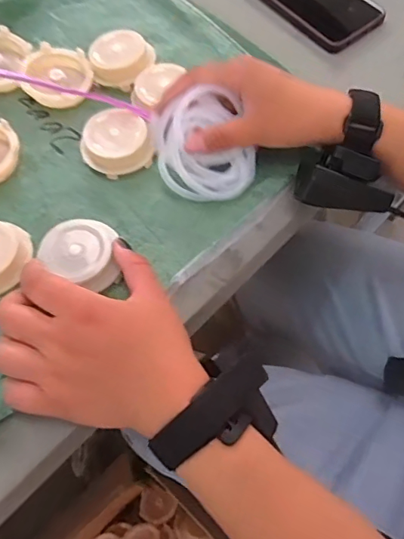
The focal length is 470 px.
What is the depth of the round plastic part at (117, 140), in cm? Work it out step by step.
Opposite edges: (79, 143), (152, 143)
True span ~ 5.7 cm
Span in pixels = 152 - 79 = 73 px
Distance = focal length * true span / span in pixels = 470 * 5.7 / 73 = 36.7 cm
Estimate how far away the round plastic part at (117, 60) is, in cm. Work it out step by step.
Opposite edges: (140, 34), (97, 83)
True span ~ 5.7 cm
Span in pixels = sqrt((140 - 97)**2 + (83 - 34)**2) = 65 px
Distance = focal length * true span / span in pixels = 470 * 5.7 / 65 = 41.2 cm
